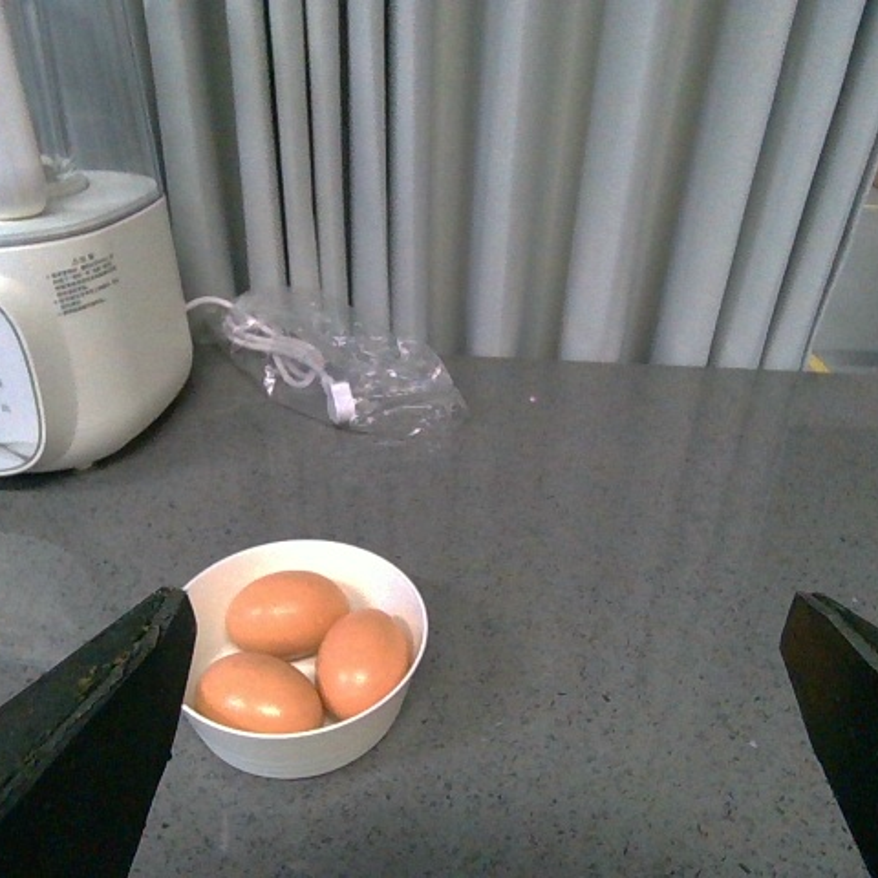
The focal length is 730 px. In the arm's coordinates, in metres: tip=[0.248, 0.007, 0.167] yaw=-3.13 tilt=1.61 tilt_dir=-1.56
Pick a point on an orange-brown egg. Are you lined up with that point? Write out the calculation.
Orange-brown egg: pixel (251, 690)
Spot straight below the gripper: below the picture
Gap right in the picture ≈ -0.078 m
Gap up in the picture ≈ 0.139 m
Picture right, in the arm's axes = (cos(yaw), sin(yaw)) = (cos(-3.13), sin(-3.13)) = (-1.000, -0.012)
Picture up, in the arm's axes = (-sin(yaw), cos(yaw)) = (0.012, -1.000)
Move = gap right * picture right + gap up * picture up = -0.078 * (-1.000, -0.012) + 0.139 * (0.012, -1.000) = (0.080, -0.138) m
Target = tip + move = (0.248, 0.007) + (0.080, -0.138) = (0.328, -0.131) m
Length of the move = sqrt(0.080^2 + (-0.138)^2) = 0.160 m
Lined up (within 0.02 m)? 0.160 >= 0.02, so no
